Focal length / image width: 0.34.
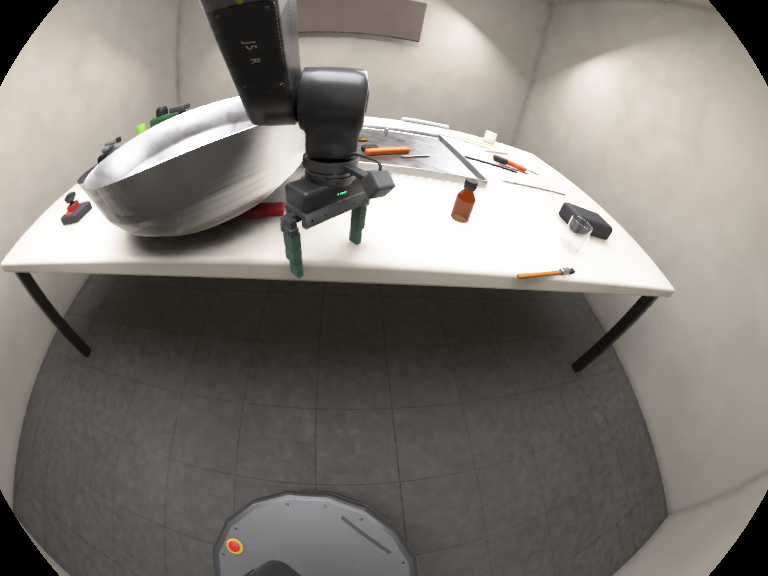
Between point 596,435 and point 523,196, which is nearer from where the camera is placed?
point 523,196

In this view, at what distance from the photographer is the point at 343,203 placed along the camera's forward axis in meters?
0.325

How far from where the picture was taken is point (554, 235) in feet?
2.021

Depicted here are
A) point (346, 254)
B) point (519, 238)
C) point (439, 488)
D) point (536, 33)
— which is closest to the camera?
point (346, 254)

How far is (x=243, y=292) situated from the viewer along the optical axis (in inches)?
49.13

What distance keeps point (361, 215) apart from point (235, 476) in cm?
96.9

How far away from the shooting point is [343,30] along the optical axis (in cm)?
151.6

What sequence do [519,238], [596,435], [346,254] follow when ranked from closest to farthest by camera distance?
[346,254]
[519,238]
[596,435]

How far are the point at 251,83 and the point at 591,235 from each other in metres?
0.975

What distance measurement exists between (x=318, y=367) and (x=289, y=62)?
1.050 m

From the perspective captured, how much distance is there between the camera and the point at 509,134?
2.454 metres

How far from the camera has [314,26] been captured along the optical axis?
4.744 feet

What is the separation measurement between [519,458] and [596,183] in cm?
199.8

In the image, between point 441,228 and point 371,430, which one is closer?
point 441,228

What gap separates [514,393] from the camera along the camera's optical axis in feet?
3.476

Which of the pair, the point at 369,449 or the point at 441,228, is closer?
the point at 441,228

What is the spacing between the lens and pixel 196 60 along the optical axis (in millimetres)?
1450

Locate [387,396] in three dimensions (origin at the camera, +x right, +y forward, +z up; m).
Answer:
(0.014, 0.997, -0.439)

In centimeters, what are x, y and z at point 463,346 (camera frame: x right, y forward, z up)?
(38.9, 121.9, -28.6)

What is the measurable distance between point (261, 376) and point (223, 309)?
0.442 m

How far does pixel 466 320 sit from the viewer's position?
1.338m

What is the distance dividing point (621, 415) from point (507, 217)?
1483 millimetres

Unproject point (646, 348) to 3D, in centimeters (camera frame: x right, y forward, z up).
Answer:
(169.6, 104.5, -39.1)
